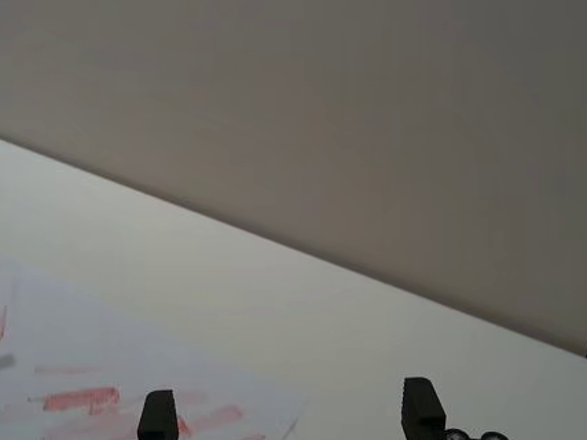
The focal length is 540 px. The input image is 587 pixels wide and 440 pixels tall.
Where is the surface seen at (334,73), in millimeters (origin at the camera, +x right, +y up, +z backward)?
(31, 111, -421)

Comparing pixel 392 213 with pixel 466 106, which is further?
pixel 392 213

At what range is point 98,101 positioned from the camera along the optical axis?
53.1cm

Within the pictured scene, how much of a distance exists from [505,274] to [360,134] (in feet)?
0.51

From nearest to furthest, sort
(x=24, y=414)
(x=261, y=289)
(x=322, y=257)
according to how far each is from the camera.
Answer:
(x=24, y=414) < (x=261, y=289) < (x=322, y=257)

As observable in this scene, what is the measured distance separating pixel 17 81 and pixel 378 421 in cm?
49.9

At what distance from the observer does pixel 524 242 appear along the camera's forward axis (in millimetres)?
399

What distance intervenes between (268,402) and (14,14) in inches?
18.08

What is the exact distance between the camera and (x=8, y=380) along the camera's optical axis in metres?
0.31

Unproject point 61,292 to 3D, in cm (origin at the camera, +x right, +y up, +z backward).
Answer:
(-16.8, -5.2, -38.3)

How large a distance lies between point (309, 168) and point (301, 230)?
0.06 m

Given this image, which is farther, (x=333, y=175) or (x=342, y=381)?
(x=333, y=175)

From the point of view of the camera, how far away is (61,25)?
519 millimetres

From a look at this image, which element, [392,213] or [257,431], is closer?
[257,431]

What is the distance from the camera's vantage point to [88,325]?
0.36m

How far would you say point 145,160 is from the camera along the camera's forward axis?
529 millimetres

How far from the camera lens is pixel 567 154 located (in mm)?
370

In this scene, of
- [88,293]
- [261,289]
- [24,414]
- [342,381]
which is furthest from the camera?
[261,289]

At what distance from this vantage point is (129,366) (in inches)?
13.06

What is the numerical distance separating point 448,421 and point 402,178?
0.604 ft

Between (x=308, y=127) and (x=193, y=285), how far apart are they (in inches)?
6.17

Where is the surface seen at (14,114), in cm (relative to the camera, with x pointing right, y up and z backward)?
(-30.3, 11.4, -58.6)

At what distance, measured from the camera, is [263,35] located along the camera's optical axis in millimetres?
436
